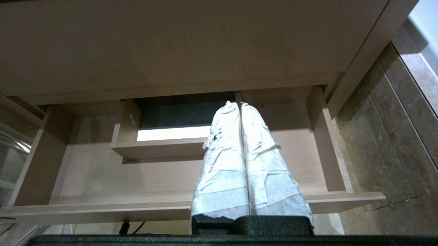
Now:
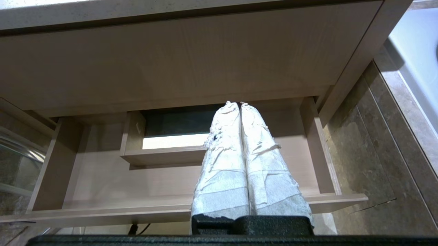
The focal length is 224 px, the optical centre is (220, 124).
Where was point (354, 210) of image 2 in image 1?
[365, 210]
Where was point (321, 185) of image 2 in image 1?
[329, 182]
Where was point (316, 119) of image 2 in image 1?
[324, 110]
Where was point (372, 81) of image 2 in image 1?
[389, 65]
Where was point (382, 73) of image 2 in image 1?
[402, 56]
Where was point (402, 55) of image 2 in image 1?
[425, 36]
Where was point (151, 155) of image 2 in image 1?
[145, 148]
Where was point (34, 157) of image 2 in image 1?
[22, 148]
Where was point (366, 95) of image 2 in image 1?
[381, 82]
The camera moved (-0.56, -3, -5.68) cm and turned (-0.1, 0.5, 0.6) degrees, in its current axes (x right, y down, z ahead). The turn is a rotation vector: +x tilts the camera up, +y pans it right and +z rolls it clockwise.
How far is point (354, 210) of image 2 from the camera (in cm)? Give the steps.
Same point in image 1: (365, 210)
Lens distortion: small
With the camera's turn undone = (365, 210) rotated by (0.1, -0.5, -0.6) degrees = (363, 208)
Parallax in x = 363 - 354 = 9 px, too small to triangulate
Depth by eye ≈ 75.2 cm
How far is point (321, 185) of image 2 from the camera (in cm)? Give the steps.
Same point in image 1: (329, 182)
Lens distortion: small
With the camera's turn undone = (329, 182) rotated by (0.1, -0.5, -0.6) degrees = (327, 180)
Parallax in x = 327 - 321 = 6 px, too small to triangulate
Depth by eye ≈ 71.5 cm
